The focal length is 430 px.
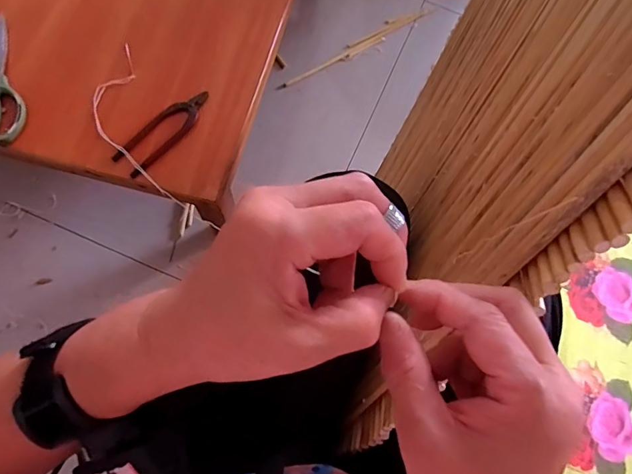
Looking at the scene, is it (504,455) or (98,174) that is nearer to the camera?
(504,455)

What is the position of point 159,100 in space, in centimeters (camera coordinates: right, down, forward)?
(-22.1, -19.2, 61.0)

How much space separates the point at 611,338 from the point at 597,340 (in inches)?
1.09

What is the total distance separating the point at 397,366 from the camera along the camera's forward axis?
18.4cm

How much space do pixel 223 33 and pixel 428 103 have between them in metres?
0.331

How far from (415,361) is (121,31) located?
0.662m

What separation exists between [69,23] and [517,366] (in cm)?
74.4

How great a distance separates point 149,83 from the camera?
0.618 meters

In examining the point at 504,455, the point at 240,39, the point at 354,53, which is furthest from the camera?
the point at 354,53

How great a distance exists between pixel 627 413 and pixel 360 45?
2.787 feet

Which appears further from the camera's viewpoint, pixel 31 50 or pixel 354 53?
pixel 354 53

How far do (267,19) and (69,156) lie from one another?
34.9 cm

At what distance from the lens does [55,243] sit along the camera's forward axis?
0.780 m

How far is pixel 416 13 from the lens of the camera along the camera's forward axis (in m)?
0.979

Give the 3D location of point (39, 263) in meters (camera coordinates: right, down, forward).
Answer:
(-0.497, 0.047, 0.773)

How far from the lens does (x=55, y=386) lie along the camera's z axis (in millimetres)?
209

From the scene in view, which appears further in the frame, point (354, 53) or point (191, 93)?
point (354, 53)

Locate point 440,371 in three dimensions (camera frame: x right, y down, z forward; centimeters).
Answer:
(6.3, 6.9, 21.7)

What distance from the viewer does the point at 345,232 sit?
167mm

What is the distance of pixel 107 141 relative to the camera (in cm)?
58.1

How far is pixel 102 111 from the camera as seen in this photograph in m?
0.598

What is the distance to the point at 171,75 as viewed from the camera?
24.56 inches

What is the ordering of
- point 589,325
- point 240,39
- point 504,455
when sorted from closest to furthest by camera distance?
1. point 504,455
2. point 240,39
3. point 589,325
